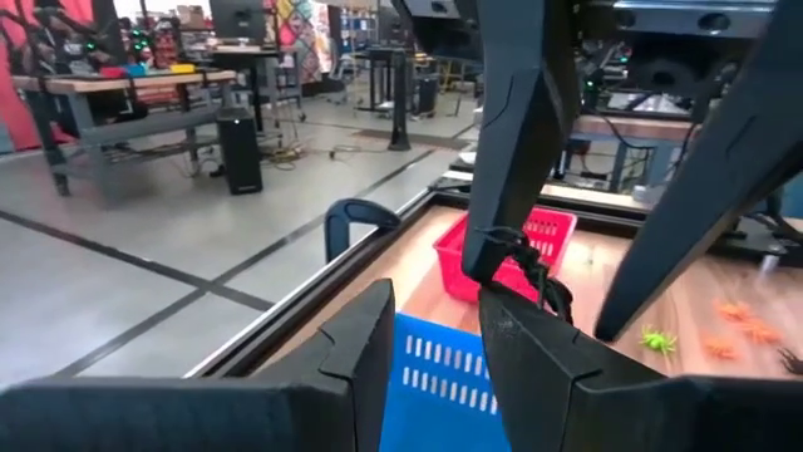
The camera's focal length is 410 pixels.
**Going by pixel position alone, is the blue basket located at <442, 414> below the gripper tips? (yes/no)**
Yes.

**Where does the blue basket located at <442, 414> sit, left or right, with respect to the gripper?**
Right.

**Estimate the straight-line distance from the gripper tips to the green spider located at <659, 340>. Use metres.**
0.325 m, roughly.

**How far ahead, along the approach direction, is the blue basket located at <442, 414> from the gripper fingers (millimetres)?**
Something like 118 mm.

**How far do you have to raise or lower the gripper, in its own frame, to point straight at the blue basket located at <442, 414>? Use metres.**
Shift 0.156 m down.

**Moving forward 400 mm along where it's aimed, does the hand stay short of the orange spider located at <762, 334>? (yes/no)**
no

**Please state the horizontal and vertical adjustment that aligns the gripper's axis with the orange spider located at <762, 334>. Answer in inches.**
You'd move 12.0 in right and 6.0 in down.

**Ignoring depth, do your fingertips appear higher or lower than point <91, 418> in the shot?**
The fingertips are higher in the shot.

